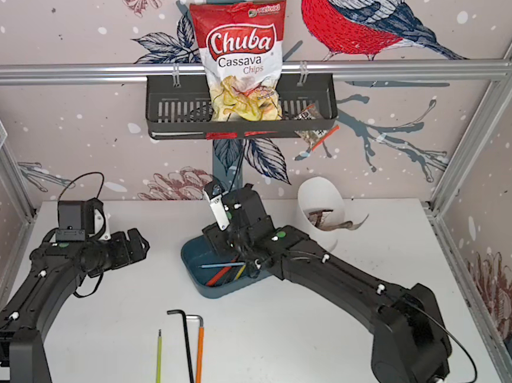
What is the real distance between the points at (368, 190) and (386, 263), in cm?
24.9
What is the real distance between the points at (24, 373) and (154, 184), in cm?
82.7
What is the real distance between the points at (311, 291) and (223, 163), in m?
0.618
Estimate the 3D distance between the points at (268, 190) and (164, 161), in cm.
31.3
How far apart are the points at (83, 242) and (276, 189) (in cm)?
68.3
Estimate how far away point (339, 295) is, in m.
0.598
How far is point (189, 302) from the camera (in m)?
1.045
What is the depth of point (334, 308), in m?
0.627
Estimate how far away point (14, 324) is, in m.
0.505
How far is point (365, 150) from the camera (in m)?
1.176
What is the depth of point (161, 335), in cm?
97.7
